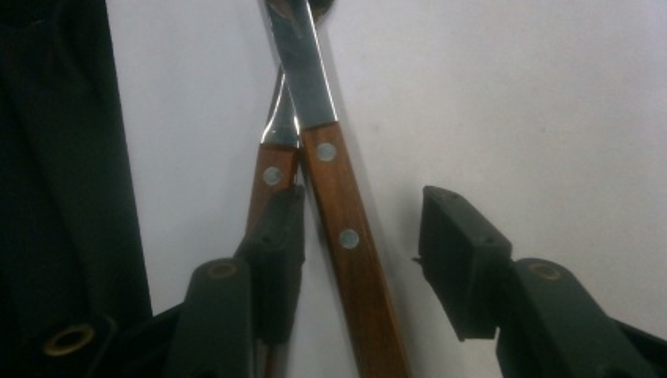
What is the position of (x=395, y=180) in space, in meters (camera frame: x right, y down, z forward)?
(0.021, -0.003, 0.117)

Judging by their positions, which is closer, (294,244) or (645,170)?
(294,244)

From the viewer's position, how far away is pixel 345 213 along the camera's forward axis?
0.091 meters

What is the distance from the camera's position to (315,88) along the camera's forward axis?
0.111 m

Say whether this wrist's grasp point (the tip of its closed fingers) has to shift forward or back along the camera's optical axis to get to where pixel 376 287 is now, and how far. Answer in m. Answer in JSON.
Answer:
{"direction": "back", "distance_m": 0.027}

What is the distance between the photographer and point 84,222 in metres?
0.165

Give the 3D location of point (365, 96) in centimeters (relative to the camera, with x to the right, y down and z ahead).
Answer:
(1.2, -3.2, 12.0)

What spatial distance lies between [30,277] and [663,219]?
0.839 ft

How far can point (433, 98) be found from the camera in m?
0.119

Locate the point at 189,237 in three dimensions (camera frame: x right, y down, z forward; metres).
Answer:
(-0.050, 0.017, 0.119)

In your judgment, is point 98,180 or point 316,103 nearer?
point 316,103

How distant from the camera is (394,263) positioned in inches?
4.55

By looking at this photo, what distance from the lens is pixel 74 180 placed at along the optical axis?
0.168 metres

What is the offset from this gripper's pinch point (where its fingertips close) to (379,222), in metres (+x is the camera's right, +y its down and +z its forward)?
(0.007, 0.005, 0.004)

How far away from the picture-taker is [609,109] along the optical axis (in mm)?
116

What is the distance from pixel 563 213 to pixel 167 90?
145 millimetres

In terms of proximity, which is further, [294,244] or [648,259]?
[648,259]

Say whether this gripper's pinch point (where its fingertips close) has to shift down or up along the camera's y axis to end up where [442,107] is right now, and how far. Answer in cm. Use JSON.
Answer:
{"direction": "up", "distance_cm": 3.5}

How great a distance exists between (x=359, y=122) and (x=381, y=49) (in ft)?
0.089

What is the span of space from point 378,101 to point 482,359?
93 mm

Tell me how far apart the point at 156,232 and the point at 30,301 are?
9.3 cm

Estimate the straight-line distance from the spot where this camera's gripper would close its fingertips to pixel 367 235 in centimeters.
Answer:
2.4

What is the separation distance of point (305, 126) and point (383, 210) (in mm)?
41

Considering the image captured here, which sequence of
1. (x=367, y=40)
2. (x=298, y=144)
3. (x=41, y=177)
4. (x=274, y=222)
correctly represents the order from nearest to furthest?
(x=274, y=222), (x=298, y=144), (x=367, y=40), (x=41, y=177)

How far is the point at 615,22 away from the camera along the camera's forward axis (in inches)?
4.63

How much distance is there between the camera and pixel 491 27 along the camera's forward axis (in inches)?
4.70

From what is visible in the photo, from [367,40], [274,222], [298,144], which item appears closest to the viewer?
[274,222]
